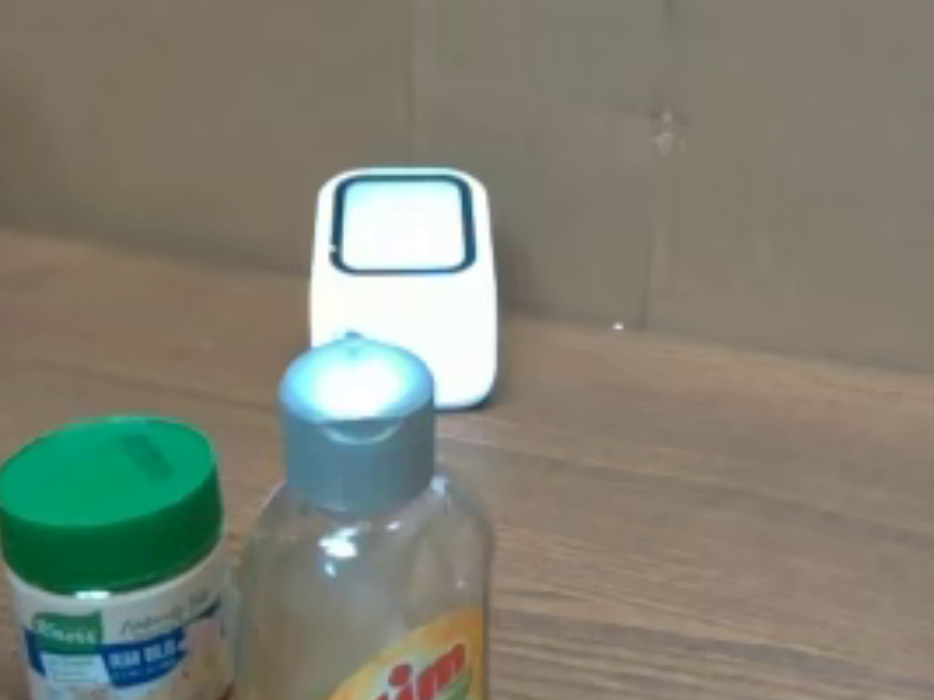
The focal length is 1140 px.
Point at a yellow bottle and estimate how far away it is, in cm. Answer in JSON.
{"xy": [362, 582], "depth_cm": 22.8}
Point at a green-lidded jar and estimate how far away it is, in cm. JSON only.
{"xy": [106, 488], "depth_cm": 33.4}
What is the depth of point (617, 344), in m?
0.637
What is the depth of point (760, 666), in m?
0.391
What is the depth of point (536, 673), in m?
0.386
